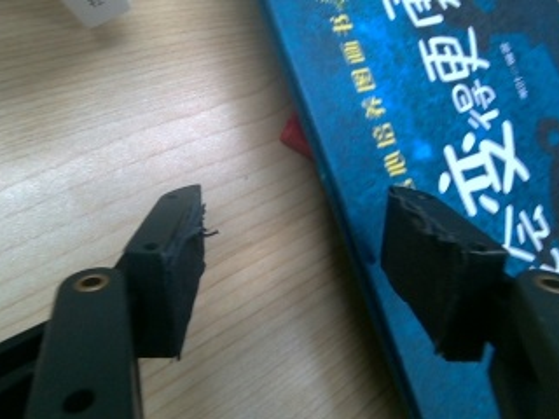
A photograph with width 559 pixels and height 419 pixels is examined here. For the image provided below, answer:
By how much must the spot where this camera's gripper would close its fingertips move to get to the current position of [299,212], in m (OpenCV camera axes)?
(0.004, -0.001, 0.025)

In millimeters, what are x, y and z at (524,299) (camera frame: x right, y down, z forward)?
(40, 15, 65)

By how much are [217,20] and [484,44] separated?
9.5 centimetres

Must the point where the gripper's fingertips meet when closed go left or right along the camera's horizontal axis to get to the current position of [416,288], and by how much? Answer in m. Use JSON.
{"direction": "right", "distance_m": 0.027}

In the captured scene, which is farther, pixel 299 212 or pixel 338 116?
pixel 299 212

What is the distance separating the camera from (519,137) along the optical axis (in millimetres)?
133

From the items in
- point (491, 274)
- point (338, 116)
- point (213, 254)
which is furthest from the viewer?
point (213, 254)

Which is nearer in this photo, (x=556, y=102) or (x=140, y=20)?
(x=140, y=20)

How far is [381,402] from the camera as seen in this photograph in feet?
0.448

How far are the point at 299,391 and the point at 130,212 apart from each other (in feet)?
0.264

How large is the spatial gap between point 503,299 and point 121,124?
11.1 centimetres

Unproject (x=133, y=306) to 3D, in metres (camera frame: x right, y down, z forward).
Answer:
(-0.027, 0.018, 0.069)

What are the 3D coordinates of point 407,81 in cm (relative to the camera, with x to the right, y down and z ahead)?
(3.7, -3.7, 11.2)

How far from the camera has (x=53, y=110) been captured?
11.1 centimetres

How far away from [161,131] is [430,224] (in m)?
0.086

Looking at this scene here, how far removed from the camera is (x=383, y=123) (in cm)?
10.6

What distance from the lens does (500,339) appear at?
70 millimetres

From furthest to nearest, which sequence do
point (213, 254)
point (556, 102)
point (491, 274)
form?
point (556, 102)
point (213, 254)
point (491, 274)

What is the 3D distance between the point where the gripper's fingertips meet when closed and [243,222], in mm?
22

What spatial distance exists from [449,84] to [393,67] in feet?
0.073

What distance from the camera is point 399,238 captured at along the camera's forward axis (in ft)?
0.297

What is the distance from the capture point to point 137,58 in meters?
0.123

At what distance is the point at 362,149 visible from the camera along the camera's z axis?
4.04 inches

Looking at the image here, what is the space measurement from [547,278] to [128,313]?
0.072m

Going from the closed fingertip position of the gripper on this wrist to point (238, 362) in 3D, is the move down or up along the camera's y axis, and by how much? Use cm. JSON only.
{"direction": "down", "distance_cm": 4.7}

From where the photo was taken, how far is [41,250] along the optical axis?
0.104 metres

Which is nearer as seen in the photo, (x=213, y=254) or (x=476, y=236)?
(x=476, y=236)
